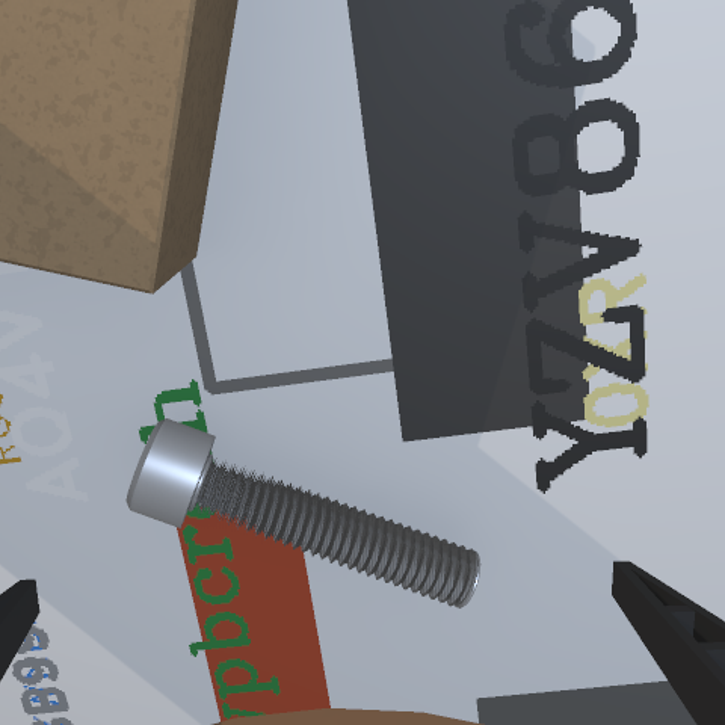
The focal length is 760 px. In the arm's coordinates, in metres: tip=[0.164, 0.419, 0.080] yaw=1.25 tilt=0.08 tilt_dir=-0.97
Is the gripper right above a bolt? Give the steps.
Bolt: pixel (295, 517)
Where the gripper would land: (333, 432)
Offset right in the picture ≈ -0.010 m
Offset up in the picture ≈ -0.015 m
Picture right, in the arm's axes = (cos(yaw), sin(yaw)) = (cos(1.25), sin(1.25)) = (0.315, 0.949)
Picture up, in the arm's axes = (-sin(yaw), cos(yaw)) = (-0.949, 0.315)
Move = offset right × picture right + offset up × picture up = -0.010 × (0.315, 0.949) + (-0.015) × (-0.949, 0.315) = (0.011, -0.014) m
Target = tip + move = (0.164, 0.419) + (0.011, -0.014) = (0.175, 0.405) m
Length of the move = √(0.011² + (-0.014)²) = 0.018 m
Lined up (within 0.02 m)? 0.018 < 0.02, so yes
